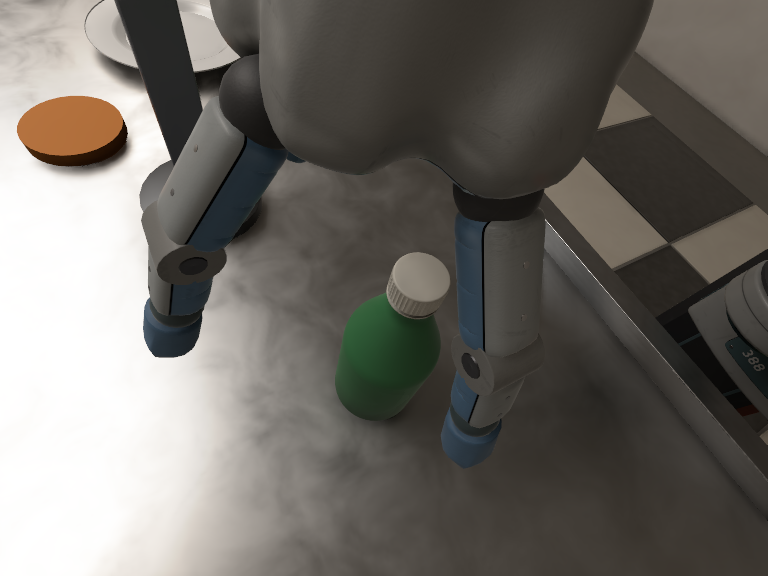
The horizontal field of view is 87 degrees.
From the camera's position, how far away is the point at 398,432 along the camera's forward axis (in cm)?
34.5

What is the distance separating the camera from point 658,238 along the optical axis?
184.0 cm

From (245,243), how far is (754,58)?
10.516 feet

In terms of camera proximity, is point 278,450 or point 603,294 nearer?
point 278,450

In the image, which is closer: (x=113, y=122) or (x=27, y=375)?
(x=27, y=375)

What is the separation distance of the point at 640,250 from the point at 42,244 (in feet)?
6.646

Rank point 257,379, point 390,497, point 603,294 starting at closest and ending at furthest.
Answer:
1. point 390,497
2. point 257,379
3. point 603,294

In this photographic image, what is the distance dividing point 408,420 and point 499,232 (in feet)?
0.935

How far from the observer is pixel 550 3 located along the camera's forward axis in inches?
2.86

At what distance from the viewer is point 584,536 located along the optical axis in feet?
1.075

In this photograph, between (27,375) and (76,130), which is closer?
(27,375)

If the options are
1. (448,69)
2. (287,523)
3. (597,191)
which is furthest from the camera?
(597,191)

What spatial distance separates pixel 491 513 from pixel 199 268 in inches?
12.15

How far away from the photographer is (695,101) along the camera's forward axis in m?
2.593

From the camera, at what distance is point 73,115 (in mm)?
449

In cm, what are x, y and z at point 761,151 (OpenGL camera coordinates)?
(226.1, 81.7, -240.6)

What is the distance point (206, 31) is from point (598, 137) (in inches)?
85.87

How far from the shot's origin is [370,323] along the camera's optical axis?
0.250 meters

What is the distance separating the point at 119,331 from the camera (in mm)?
350

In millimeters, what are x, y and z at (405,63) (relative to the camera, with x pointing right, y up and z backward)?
(4, 39, -71)

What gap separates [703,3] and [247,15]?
11.338 ft

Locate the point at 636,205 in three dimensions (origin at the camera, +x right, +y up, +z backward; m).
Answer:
(1.217, 0.398, -1.936)

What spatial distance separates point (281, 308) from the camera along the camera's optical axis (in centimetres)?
38.7
